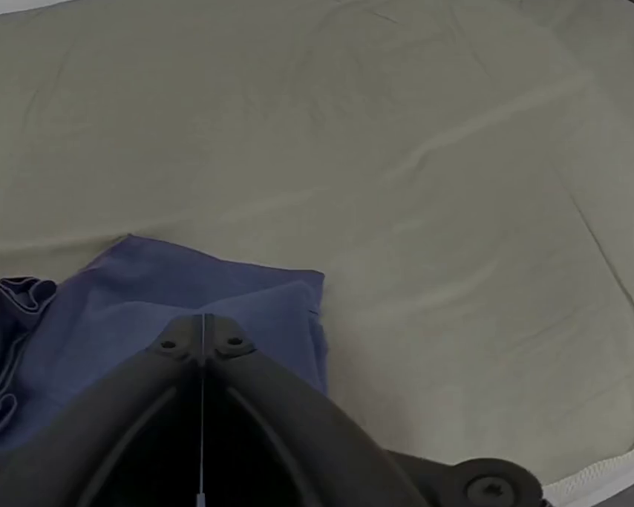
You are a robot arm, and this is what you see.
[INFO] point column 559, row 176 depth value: 39.0 cm
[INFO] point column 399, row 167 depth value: 39.8 cm
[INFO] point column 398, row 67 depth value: 52.0 cm
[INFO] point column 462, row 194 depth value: 37.6 cm
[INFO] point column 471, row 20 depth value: 61.7 cm
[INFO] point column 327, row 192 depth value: 37.7 cm
